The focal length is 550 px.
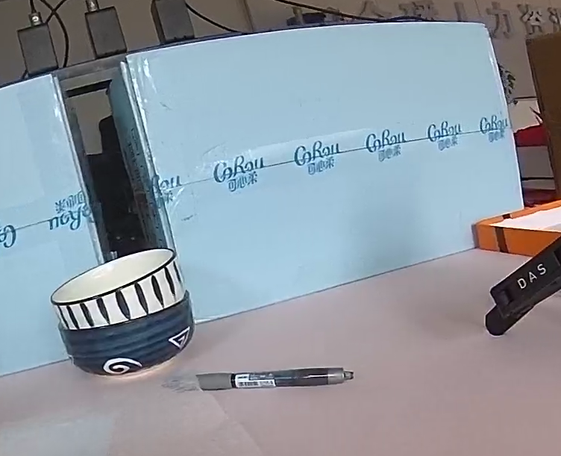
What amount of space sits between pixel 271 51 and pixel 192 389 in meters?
0.36

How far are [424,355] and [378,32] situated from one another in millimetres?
401

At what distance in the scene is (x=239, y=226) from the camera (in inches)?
22.22

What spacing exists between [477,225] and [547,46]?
0.40 metres

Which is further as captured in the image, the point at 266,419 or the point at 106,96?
the point at 106,96

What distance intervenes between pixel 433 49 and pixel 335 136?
189 millimetres

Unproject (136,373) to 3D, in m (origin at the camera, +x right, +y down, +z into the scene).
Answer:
(-0.116, 0.118, 0.431)

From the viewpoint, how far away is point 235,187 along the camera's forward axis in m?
0.56

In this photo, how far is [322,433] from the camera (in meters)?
0.28

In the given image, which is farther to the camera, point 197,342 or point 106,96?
point 106,96

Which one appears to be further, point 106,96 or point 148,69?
point 106,96

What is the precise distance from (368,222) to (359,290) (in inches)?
3.31

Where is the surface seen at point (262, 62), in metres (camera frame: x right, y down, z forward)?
(-0.012, -0.174, 0.570)

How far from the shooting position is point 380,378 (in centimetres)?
34.5

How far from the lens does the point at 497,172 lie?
0.69 m

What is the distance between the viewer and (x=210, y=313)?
56.0 cm

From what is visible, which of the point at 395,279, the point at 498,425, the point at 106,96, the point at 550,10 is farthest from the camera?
the point at 550,10

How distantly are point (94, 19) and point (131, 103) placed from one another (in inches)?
7.15

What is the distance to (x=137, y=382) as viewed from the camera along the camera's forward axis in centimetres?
41.3

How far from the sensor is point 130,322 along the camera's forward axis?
0.41 m

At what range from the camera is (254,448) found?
0.28 meters

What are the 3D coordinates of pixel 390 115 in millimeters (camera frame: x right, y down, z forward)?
(129, -130, 625)

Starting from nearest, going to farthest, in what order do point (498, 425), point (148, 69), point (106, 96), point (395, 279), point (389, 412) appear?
point (498, 425), point (389, 412), point (148, 69), point (395, 279), point (106, 96)
